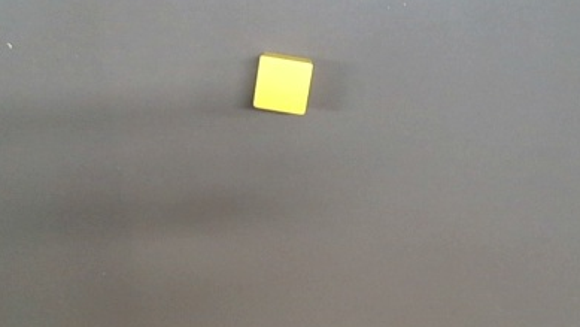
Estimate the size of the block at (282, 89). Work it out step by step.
Real size ≈ 5.2 cm
Opposite edges: (279, 110), (287, 56)
Apparent size = √((287 − 279)² + (110 − 56)²) = 55 px
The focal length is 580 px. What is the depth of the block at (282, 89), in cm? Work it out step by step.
Depth = focal length × real size ÷ apparent size = 580 × 5.2 ÷ 55 = 54.8 cm
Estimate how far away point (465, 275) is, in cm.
63.9
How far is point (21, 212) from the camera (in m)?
0.633
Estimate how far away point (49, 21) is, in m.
0.577
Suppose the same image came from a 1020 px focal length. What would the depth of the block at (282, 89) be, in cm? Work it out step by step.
Depth = focal length × real size ÷ apparent size = 1020 × 5.2 ÷ 55 = 96.4 cm
